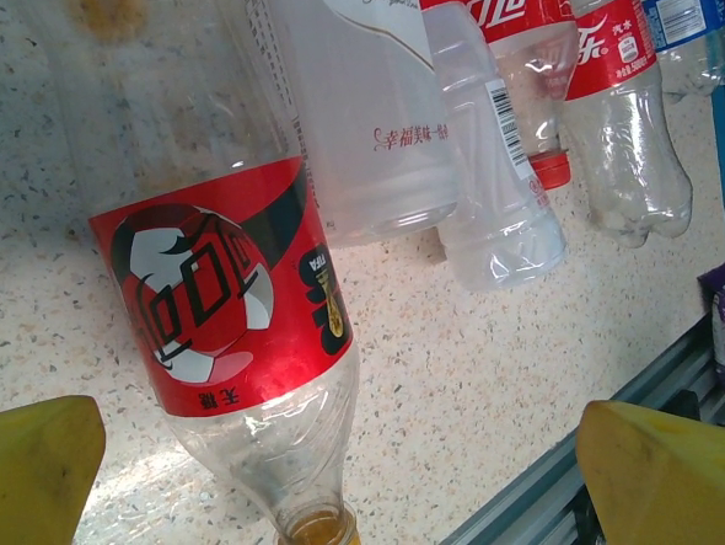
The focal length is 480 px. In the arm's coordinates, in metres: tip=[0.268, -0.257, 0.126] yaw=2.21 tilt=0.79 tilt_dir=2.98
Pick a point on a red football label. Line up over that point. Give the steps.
Red football label: pixel (221, 262)
Going straight down, the gripper lands at: (238, 379)
Gap right in the picture ≈ -0.006 m
Gap up in the picture ≈ 0.032 m
Picture right, in the arm's axes = (cos(yaw), sin(yaw)) = (cos(2.21), sin(2.21)) = (-0.597, 0.803)
Picture up, in the arm's axes = (-sin(yaw), cos(yaw)) = (-0.803, -0.597)
Move = gap right × picture right + gap up × picture up = -0.006 × (-0.597, 0.803) + 0.032 × (-0.803, -0.597) = (-0.022, -0.024) m
Target = tip + move = (0.268, -0.257) + (-0.022, -0.024) = (0.246, -0.281) m
Length of the move = √((-0.022)² + (-0.024)²) = 0.033 m
Lined up before the move (within 0.02 m)? 0.033 ≥ 0.02, so no
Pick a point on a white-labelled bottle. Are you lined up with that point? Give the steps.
White-labelled bottle: pixel (501, 238)
Going straight down, the gripper lands at: (238, 379)
Gap right in the picture ≈ 0.128 m
Gap up in the picture ≈ 0.045 m
Picture right, in the arm's axes = (cos(yaw), sin(yaw)) = (cos(2.21), sin(2.21)) = (-0.597, 0.803)
Picture up, in the arm's axes = (-sin(yaw), cos(yaw)) = (-0.803, -0.597)
Move = gap right × picture right + gap up × picture up = 0.128 × (-0.597, 0.803) + 0.045 × (-0.803, -0.597) = (-0.113, 0.076) m
Target = tip + move = (0.268, -0.257) + (-0.113, 0.076) = (0.155, -0.181) m
Length of the move = √((-0.113)² + 0.076²) = 0.136 m
Lined up (within 0.02 m)? 0.136 ≥ 0.02, so no
